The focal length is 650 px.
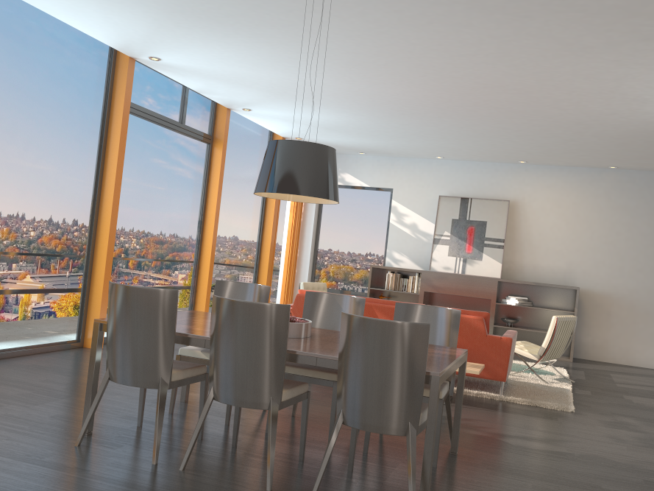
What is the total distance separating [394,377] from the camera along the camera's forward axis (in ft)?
10.7

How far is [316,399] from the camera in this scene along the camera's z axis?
5.67m

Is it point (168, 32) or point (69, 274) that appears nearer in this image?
point (168, 32)

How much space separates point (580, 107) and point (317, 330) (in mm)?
4269

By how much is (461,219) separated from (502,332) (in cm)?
202

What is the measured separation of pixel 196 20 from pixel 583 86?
369 centimetres

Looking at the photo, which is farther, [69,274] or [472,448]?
[69,274]

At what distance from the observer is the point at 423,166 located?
38.1 feet

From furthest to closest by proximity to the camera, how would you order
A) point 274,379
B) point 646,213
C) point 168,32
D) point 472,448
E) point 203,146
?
point 646,213 → point 203,146 → point 168,32 → point 472,448 → point 274,379

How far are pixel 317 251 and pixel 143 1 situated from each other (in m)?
7.39

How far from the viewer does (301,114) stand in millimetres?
9017

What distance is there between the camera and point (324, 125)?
9.62m

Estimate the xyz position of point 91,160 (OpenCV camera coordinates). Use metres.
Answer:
(-2.48, -0.90, 6.93)

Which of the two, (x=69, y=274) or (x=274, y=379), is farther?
(x=69, y=274)

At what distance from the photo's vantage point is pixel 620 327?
10.4 metres

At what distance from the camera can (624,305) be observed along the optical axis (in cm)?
1043

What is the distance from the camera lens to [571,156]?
989 cm

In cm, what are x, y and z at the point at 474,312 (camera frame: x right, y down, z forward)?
(149, 67, 654)

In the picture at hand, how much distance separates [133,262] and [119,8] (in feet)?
10.4

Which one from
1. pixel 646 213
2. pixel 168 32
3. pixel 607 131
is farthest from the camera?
pixel 646 213

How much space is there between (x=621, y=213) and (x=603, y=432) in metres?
5.96

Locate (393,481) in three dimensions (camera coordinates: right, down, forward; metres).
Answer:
(0.39, 1.36, 3.76)

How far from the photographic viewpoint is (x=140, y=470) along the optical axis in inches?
139
